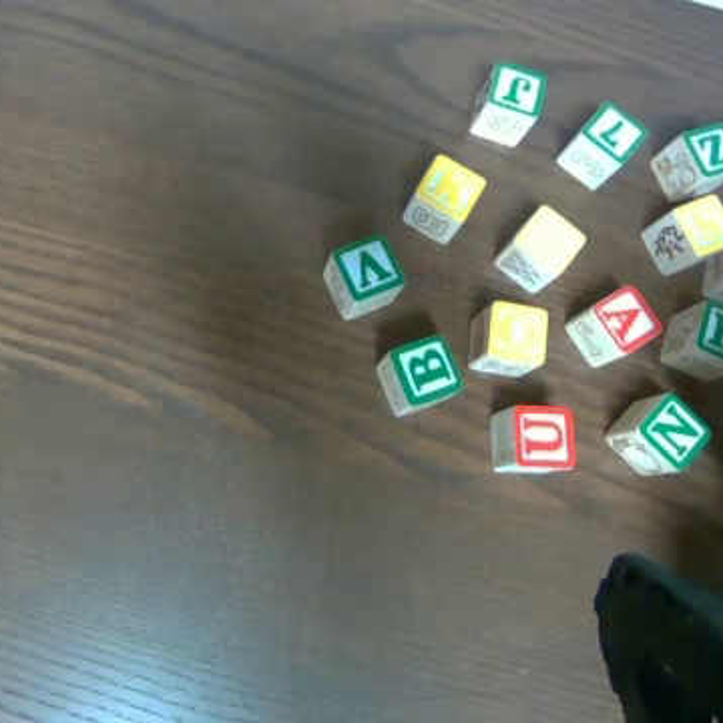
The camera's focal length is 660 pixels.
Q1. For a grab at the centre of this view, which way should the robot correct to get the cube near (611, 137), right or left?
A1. right

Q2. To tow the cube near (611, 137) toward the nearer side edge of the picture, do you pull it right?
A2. yes

